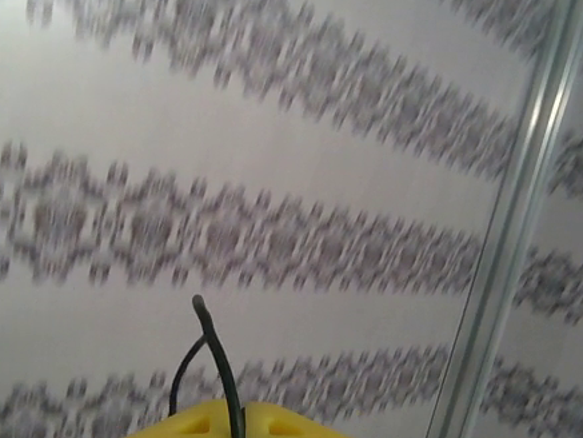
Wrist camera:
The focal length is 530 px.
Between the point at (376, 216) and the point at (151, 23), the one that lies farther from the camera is the point at (376, 216).
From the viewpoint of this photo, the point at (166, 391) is 36 centimeters away.
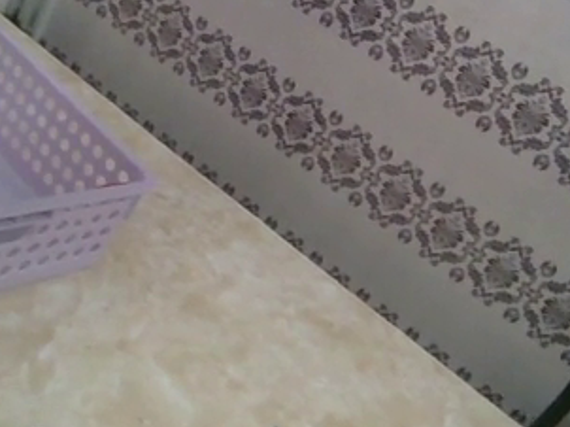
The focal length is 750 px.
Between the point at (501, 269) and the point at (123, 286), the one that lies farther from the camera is the point at (501, 269).
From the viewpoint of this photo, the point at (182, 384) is 48 centimeters away.
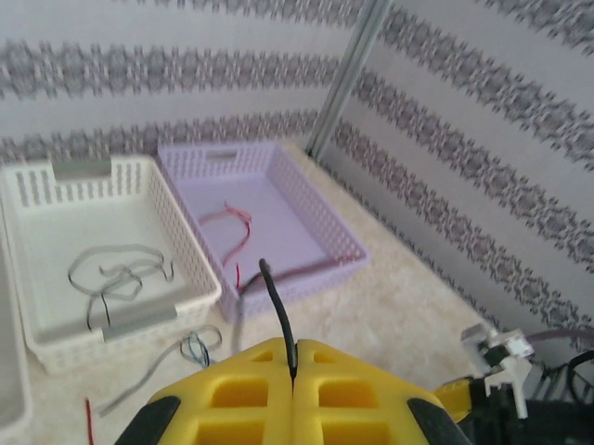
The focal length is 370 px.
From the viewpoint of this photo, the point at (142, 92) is 58 centimeters away.
